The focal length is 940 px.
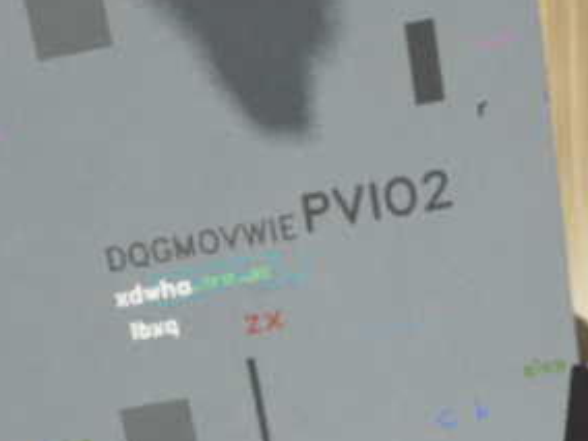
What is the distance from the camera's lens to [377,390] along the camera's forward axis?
0.635 feet

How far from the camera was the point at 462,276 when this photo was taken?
189mm

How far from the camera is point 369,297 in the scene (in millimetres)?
189

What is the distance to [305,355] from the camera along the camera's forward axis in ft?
0.627

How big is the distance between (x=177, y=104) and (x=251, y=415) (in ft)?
0.214

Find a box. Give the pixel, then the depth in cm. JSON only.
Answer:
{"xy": [197, 208], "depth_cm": 18.4}

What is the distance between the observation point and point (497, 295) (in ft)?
0.625

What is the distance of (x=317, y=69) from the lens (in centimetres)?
17.9

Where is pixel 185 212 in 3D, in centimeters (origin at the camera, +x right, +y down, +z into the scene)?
(-2.1, -0.2, 18.4)

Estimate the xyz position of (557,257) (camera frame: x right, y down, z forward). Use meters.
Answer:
(0.052, 0.007, 0.190)

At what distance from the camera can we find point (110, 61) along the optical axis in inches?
6.97

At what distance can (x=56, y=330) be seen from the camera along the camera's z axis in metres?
0.187
